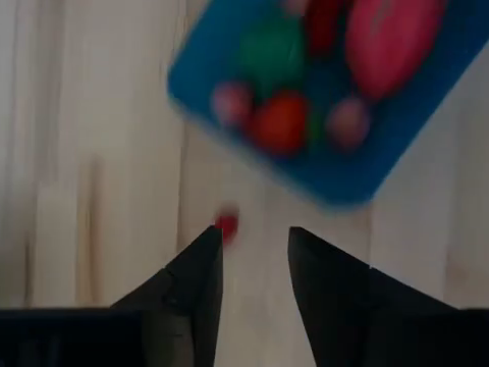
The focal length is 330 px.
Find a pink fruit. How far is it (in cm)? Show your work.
Position in the image: (348, 121)
Opposite edges: (333, 141), (366, 107)
Apparent span = √((366 − 333)² + (141 − 107)²) = 47 px
Real span ≈ 2.9 cm
Depth = focal length × real span / apparent span = 330 × 2.9 / 47 = 20.4 cm
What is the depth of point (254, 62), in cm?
20.0
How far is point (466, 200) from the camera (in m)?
0.207
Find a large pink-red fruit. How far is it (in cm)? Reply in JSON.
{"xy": [393, 25], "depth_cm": 17.3}
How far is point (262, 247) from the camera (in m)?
0.241
